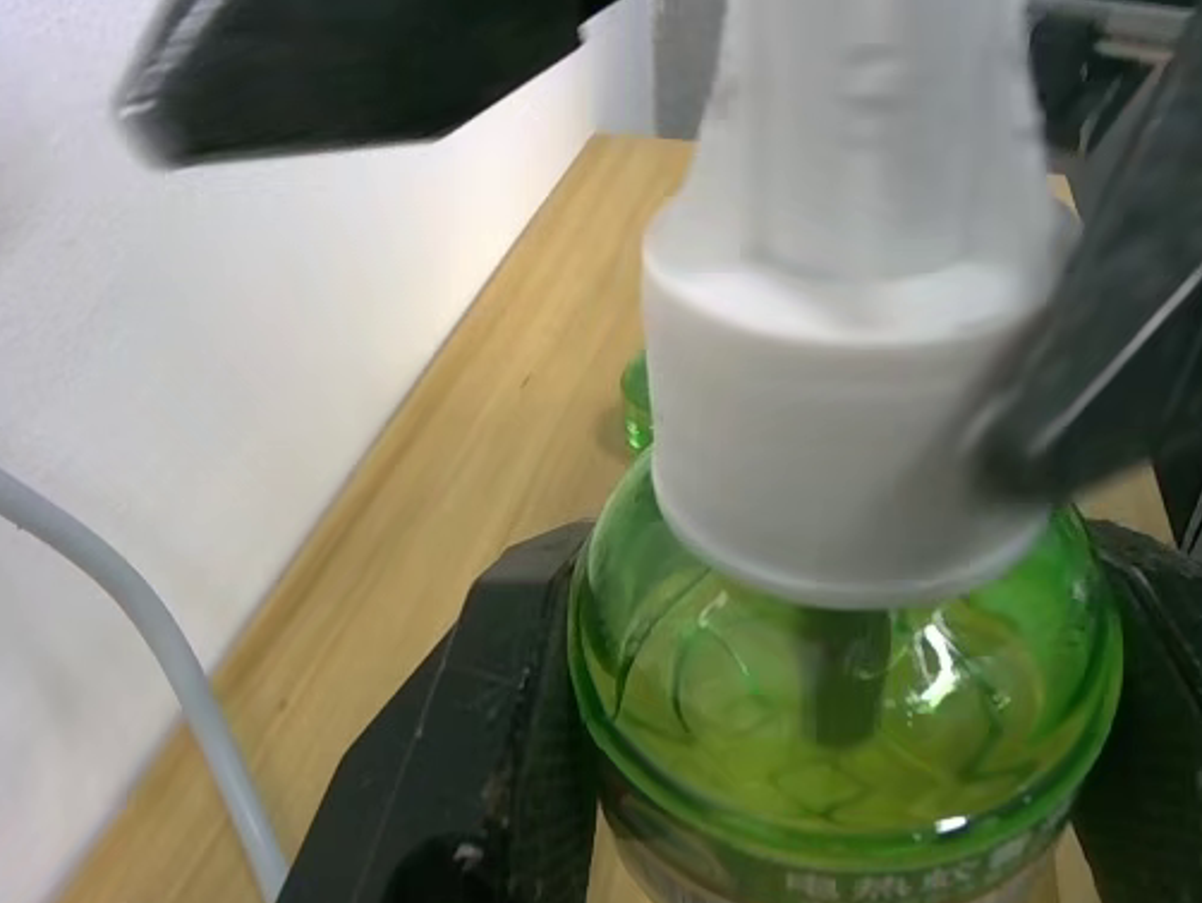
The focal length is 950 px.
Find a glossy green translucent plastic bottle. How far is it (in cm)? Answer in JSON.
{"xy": [860, 822], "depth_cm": 6.3}
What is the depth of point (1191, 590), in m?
0.073
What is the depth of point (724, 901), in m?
0.068
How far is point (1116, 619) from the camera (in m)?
0.071
